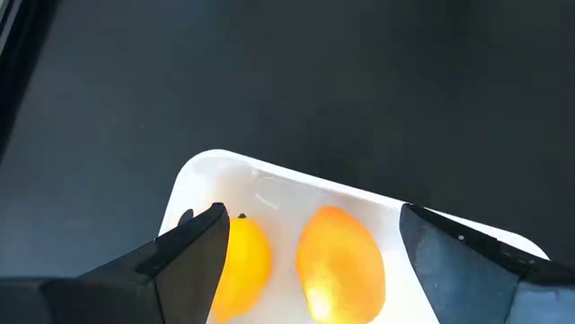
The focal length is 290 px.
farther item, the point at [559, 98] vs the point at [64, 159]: point at [64, 159]
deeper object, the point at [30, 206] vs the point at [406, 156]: point at [30, 206]
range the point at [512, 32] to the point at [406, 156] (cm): 12.1
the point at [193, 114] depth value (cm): 25.0
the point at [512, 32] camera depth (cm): 21.6
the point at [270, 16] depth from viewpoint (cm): 24.7
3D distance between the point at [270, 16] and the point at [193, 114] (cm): 10.7
